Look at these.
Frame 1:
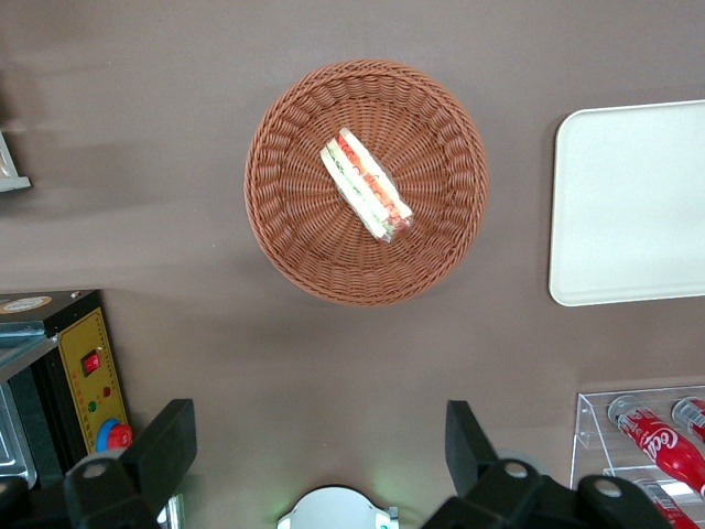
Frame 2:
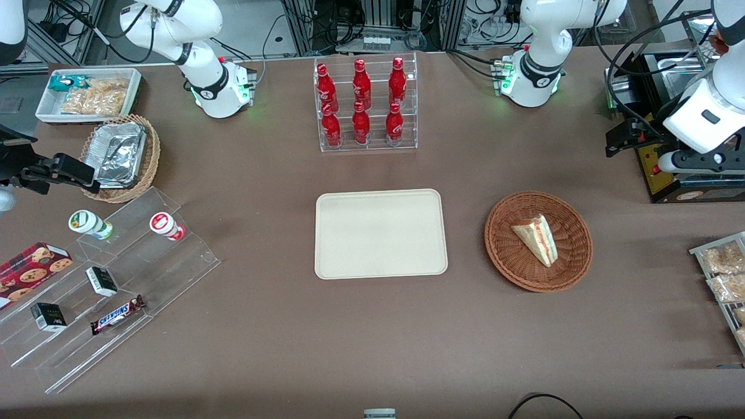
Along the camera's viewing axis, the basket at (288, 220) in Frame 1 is 22 inches out.
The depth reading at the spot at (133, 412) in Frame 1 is 26 inches.
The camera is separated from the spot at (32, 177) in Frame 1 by 22 inches.
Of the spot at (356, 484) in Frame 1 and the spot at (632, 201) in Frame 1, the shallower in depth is the spot at (632, 201) in Frame 1.
